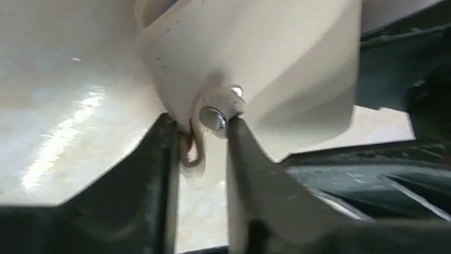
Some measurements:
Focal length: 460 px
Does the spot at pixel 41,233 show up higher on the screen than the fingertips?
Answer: No.
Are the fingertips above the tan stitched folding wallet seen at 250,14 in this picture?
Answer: No.
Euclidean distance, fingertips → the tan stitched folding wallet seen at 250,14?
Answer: 43 millimeters away.
